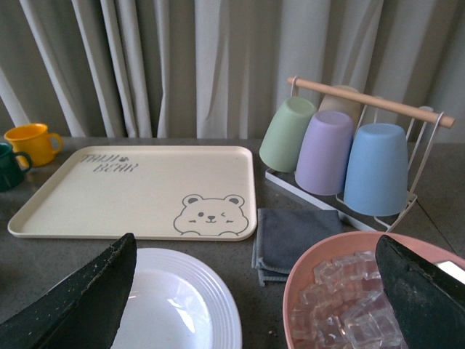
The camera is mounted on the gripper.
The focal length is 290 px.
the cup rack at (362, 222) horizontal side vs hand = right
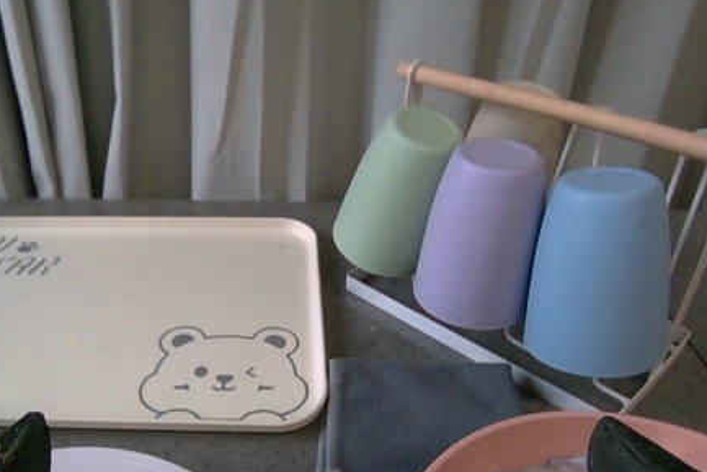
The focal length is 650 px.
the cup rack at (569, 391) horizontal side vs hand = right
